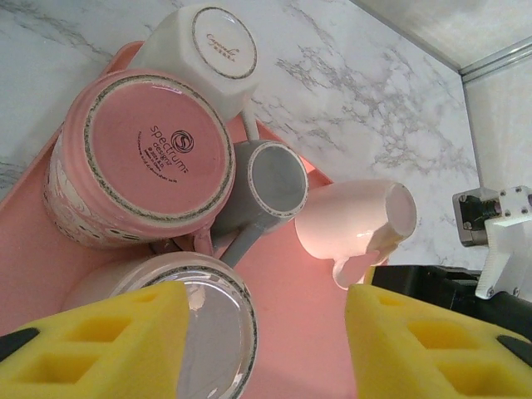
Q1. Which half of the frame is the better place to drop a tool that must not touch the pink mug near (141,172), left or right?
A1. Right

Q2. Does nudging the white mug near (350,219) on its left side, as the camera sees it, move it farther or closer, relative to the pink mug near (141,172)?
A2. Farther

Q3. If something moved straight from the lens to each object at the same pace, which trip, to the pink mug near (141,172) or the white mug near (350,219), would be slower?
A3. The white mug

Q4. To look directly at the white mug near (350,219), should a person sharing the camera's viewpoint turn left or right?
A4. Right

